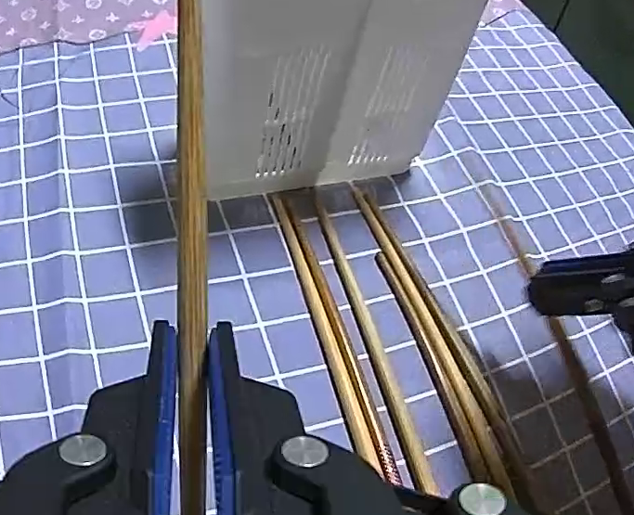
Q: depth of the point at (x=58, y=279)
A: I'd say 26.2cm.
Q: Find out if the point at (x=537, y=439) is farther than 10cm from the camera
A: Yes
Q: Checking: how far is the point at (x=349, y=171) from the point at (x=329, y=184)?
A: Close to 1.5cm.
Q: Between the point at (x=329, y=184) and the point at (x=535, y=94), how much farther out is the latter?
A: Around 10.2cm deeper.
